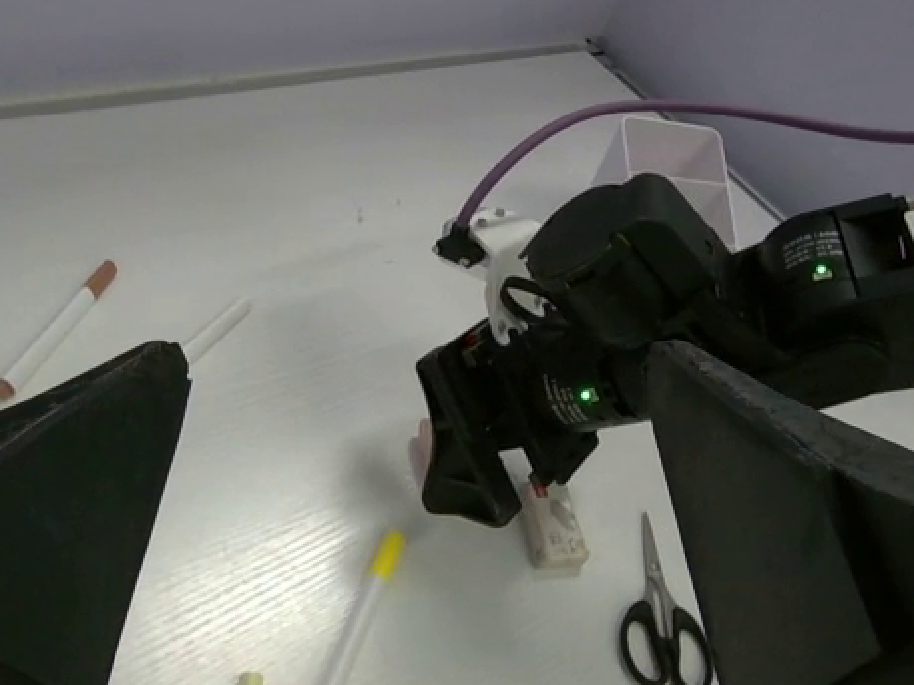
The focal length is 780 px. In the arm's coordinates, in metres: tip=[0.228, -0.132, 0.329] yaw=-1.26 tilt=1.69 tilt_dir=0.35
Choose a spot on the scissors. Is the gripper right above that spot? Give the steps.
Scissors: at (658, 612)
Where the gripper would land: below the picture
Offset right in the picture ≈ 0.237 m
Offset up in the picture ≈ 0.109 m
Picture right, in the arm's axes = (cos(yaw), sin(yaw)) = (cos(-1.26), sin(-1.26)) = (0.306, -0.952)
Picture up, in the arm's axes = (-sin(yaw), cos(yaw)) = (0.952, 0.306)
Move = offset right * picture right + offset up * picture up = 0.237 * (0.306, -0.952) + 0.109 * (0.952, 0.306) = (0.176, -0.192) m
Goal = tip + move = (0.228, -0.132) + (0.176, -0.192) = (0.404, -0.324) m
Length of the move = sqrt(0.176^2 + (-0.192)^2) = 0.260 m
Lined up (within 0.02 m)? 0.260 >= 0.02, so no
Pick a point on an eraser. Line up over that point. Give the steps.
Eraser: at (554, 536)
Where the gripper would land: below the picture
Offset right in the picture ≈ 0.164 m
Offset up in the picture ≈ 0.141 m
Picture right, in the arm's axes = (cos(yaw), sin(yaw)) = (cos(-1.26), sin(-1.26)) = (0.306, -0.952)
Picture up, in the arm's axes = (-sin(yaw), cos(yaw)) = (0.952, 0.306)
Move = offset right * picture right + offset up * picture up = 0.164 * (0.306, -0.952) + 0.141 * (0.952, 0.306) = (0.184, -0.113) m
Goal = tip + move = (0.228, -0.132) + (0.184, -0.113) = (0.412, -0.245) m
Length of the move = sqrt(0.184^2 + (-0.113)^2) = 0.216 m
Lined up before the move (within 0.02 m)? 0.216 >= 0.02, so no
